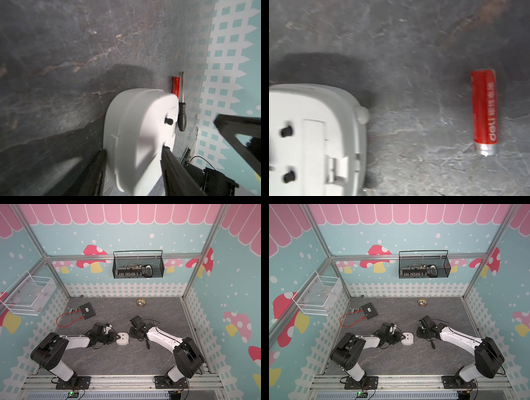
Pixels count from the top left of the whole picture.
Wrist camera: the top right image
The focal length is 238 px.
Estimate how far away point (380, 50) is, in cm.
17.4
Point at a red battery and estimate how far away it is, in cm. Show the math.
Position in the image: (484, 111)
Edge pixels: (483, 69), (486, 155)
Size in the image = √((486 - 483)² + (155 - 69)²) = 86 px
Real size ≈ 4.8 cm
Distance = focal length × real size / size in the image = 238 × 4.8 / 86 = 13.3 cm
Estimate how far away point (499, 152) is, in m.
0.151
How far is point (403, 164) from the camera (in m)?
0.174
